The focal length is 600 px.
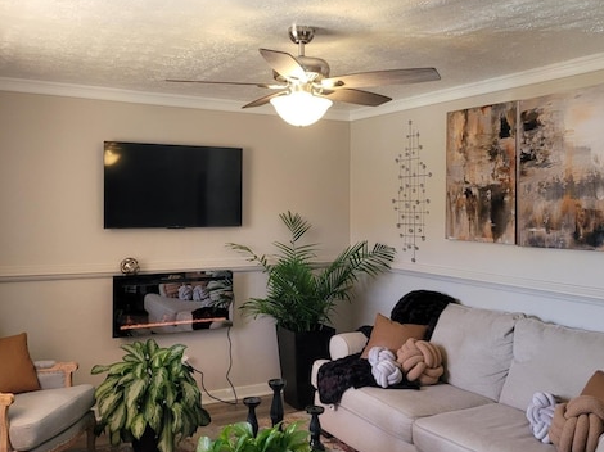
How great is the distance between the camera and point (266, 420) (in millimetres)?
4339

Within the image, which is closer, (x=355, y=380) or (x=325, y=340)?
(x=355, y=380)

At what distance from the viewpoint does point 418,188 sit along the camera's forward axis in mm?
4749

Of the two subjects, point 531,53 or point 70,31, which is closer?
point 70,31

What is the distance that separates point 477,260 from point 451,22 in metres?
1.95

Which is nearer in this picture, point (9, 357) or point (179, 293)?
point (9, 357)

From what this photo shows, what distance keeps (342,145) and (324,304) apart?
1.51m

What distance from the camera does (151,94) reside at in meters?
4.47

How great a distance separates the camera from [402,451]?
3409mm

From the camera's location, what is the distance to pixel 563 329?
11.5 ft

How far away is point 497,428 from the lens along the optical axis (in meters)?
3.12

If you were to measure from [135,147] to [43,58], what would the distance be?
108 centimetres

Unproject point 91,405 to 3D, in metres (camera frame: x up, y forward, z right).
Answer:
(-1.08, 3.57, -1.27)

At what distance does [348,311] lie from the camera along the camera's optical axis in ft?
17.9

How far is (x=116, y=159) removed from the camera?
14.2 feet

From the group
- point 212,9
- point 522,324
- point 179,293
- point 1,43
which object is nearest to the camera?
point 212,9

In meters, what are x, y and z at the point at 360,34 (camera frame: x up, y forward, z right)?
(0.96, 3.00, 0.29)

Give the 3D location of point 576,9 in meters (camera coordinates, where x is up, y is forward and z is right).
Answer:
(0.95, 2.69, 1.20)

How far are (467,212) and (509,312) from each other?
29.8 inches

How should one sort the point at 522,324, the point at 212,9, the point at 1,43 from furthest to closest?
the point at 522,324
the point at 1,43
the point at 212,9

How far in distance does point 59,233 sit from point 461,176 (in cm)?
291

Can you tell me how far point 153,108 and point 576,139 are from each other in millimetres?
2923

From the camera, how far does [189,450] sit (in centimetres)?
386
